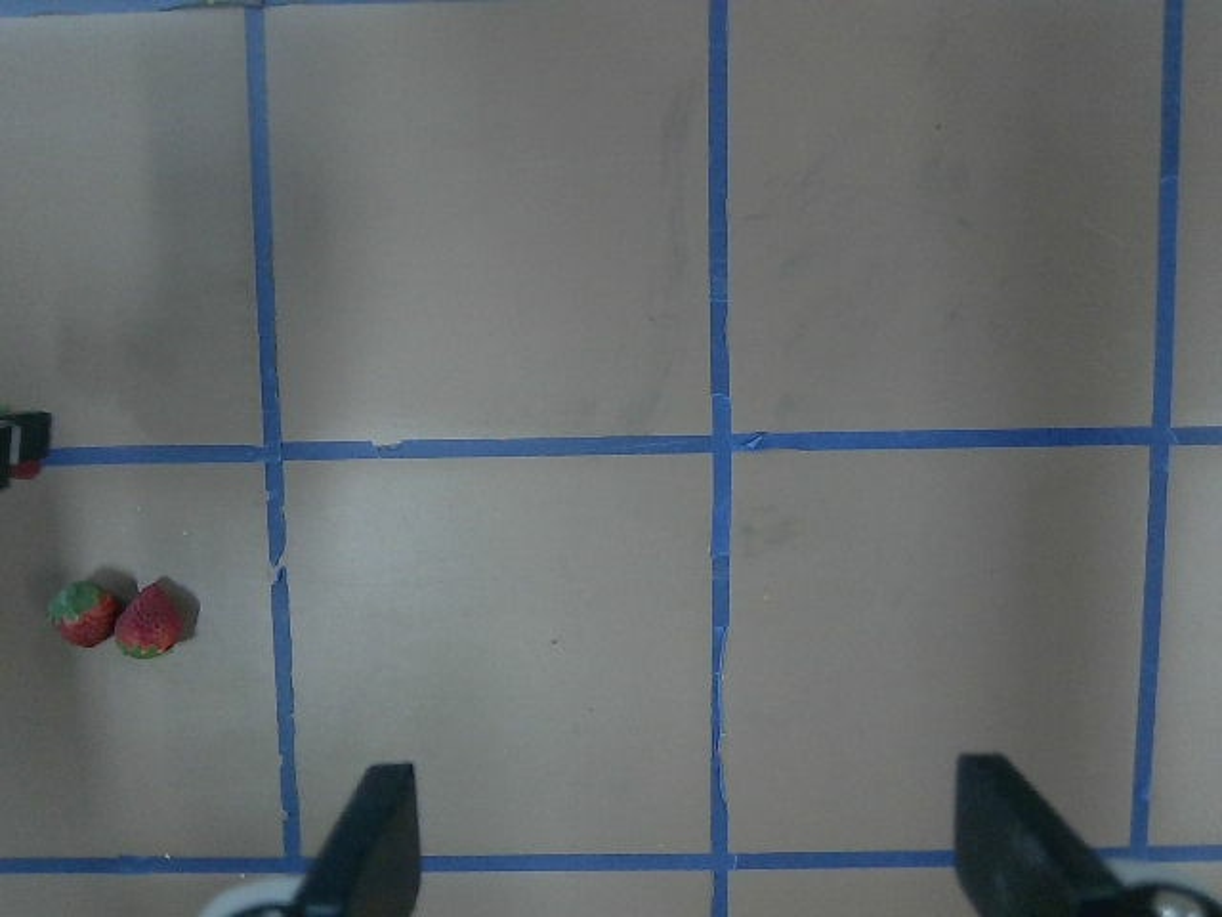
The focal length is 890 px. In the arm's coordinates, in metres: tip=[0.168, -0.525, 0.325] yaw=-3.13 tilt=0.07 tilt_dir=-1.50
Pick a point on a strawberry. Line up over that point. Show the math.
Strawberry: pixel (83, 612)
Going straight down, the gripper lands at: (646, 547)
Gap right in the picture ≈ -0.294 m
Gap up in the picture ≈ -0.024 m
Picture right, in the arm's axes = (cos(yaw), sin(yaw)) = (cos(-3.13), sin(-3.13)) = (-1.000, -0.012)
Picture up, in the arm's axes = (-sin(yaw), cos(yaw)) = (0.012, -1.000)
Move = gap right * picture right + gap up * picture up = -0.294 * (-1.000, -0.012) + (-0.024) * (0.012, -1.000) = (0.294, 0.028) m
Target = tip + move = (0.168, -0.525) + (0.294, 0.028) = (0.462, -0.497) m
Length of the move = sqrt(0.294^2 + 0.028^2) = 0.295 m
Lined up before moving (within 0.02 m)? 0.295 >= 0.02, so no
